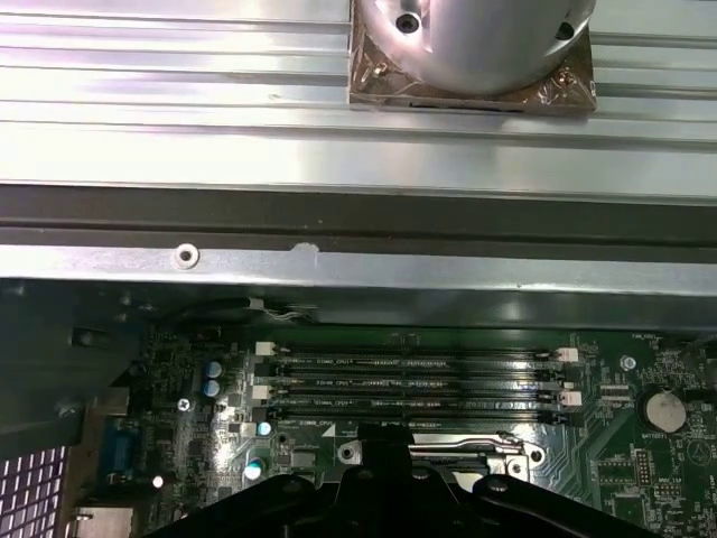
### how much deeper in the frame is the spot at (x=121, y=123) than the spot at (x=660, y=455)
around 4.5 cm

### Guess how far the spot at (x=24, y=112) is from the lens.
around 27.0 cm

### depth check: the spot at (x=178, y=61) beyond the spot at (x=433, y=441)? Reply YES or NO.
YES

